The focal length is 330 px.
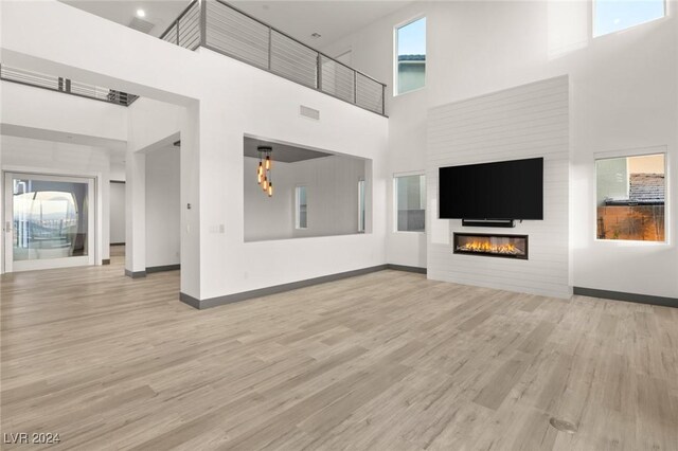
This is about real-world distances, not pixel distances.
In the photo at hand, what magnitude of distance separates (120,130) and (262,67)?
401cm

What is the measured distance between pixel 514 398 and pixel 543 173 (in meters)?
4.32

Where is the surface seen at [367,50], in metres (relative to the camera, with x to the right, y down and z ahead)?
(0.75, -4.70, 8.71)

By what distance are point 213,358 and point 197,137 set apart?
121 inches

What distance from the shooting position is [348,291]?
18.5 feet

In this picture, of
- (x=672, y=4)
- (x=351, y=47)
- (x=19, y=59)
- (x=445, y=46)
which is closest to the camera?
(x=19, y=59)

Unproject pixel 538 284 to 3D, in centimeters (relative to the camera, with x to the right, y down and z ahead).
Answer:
(335, 98, 545)

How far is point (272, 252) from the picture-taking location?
5547 millimetres

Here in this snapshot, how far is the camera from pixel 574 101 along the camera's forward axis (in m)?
5.43

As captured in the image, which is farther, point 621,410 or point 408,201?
point 408,201

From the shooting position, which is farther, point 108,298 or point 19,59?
point 108,298

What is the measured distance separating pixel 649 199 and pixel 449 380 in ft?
15.5

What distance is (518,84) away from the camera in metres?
6.12

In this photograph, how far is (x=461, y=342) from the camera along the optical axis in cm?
337

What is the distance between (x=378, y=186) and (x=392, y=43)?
12.0ft

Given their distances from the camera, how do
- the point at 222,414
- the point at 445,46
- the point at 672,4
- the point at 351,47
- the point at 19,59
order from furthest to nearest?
the point at 351,47 → the point at 445,46 → the point at 672,4 → the point at 19,59 → the point at 222,414

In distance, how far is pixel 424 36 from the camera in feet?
25.1

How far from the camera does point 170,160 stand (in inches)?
317

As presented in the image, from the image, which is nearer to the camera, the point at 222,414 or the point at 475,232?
the point at 222,414

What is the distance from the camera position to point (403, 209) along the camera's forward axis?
7.93 meters

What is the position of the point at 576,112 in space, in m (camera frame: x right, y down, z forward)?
(3.96, -1.88, 5.41)

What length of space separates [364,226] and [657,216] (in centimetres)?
529

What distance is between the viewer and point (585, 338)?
350 cm
